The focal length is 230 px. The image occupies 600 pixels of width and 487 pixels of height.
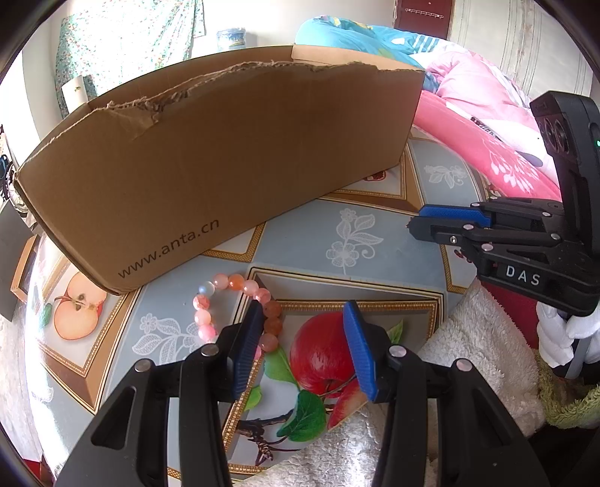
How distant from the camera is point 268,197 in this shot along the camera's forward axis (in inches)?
6.08

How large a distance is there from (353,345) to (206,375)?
64mm

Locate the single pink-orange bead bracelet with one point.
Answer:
(240, 309)

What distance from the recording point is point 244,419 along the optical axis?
0.09 m

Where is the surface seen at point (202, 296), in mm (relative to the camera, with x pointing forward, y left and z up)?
(129, 59, -26)

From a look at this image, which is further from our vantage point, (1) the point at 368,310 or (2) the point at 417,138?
(2) the point at 417,138

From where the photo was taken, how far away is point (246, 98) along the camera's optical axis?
91 millimetres

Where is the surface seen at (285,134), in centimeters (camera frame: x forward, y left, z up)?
(12.2, 0.9, 6.9)

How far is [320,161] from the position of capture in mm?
158

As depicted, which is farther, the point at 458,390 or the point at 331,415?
the point at 331,415

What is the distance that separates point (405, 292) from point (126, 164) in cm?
17.5

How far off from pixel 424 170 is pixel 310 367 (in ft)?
0.80

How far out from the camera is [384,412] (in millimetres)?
99

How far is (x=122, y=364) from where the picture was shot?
0.329ft

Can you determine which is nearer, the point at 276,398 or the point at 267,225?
the point at 276,398

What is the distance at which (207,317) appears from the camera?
0.12m

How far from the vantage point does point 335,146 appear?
0.15 m

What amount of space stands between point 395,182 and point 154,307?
23.6cm
